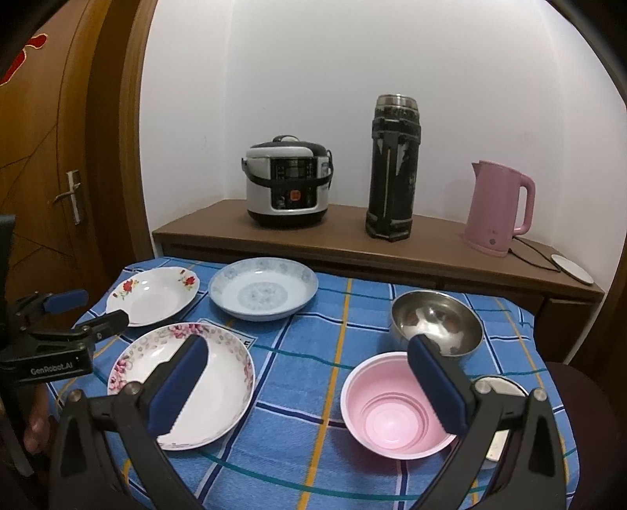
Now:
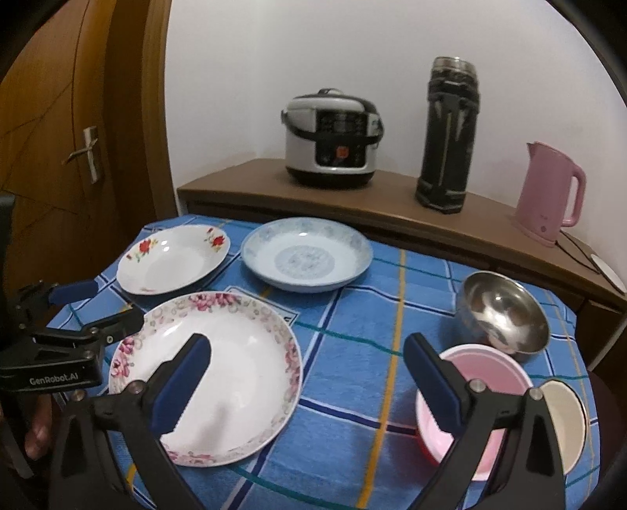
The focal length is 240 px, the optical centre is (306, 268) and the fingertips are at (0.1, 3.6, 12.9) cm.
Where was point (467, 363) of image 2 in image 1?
[392, 367]
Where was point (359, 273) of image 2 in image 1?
[306, 301]
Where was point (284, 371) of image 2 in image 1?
[243, 381]
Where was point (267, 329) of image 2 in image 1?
[230, 350]
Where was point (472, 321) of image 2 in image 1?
[400, 334]
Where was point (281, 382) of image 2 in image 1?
[240, 389]
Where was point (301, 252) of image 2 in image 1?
[260, 287]
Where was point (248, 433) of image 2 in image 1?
[215, 427]
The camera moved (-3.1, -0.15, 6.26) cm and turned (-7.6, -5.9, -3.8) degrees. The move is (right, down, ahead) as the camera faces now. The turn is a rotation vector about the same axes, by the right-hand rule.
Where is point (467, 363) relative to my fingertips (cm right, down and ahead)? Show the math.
In image 1: (392, 367)
Lens distortion: too large to triangulate
Estimated depth ≈ 15.9 cm
Right of the camera ≈ 13.7 cm
Down from the camera ≈ 8.0 cm
From the fingertips = (right, down, depth) − fingertips = (13.7, 8.0, 15.9) − (0.1, 3.6, 12.9) = (13.6, 4.4, 3.0) cm
If I closed now, would that point be between the fingertips? no
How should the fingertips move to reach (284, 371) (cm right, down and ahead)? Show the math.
In image 1: (243, 381)
Lens distortion: too large to triangulate
Estimated depth ≈ 18.8 cm
Right of the camera ≈ -1.8 cm
Down from the camera ≈ 8.6 cm
From the fingertips = (right, down, depth) − fingertips = (-1.8, 8.6, 18.8) − (0.1, 3.6, 12.9) = (-1.9, 5.0, 5.9) cm
If I closed now, would that point be between the fingertips? no
